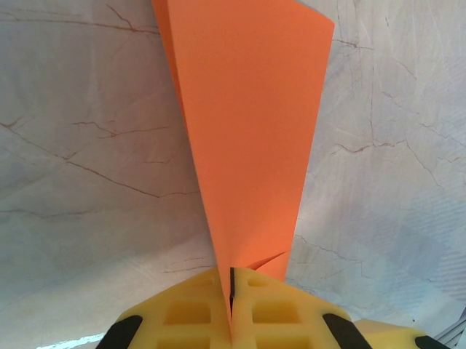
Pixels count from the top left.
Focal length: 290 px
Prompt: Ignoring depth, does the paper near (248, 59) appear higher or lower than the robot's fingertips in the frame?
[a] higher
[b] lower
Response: a

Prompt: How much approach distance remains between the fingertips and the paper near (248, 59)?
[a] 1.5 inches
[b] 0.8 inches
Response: a

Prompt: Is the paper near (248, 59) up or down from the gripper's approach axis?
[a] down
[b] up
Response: b

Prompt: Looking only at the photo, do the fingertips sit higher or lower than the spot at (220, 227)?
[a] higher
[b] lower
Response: b

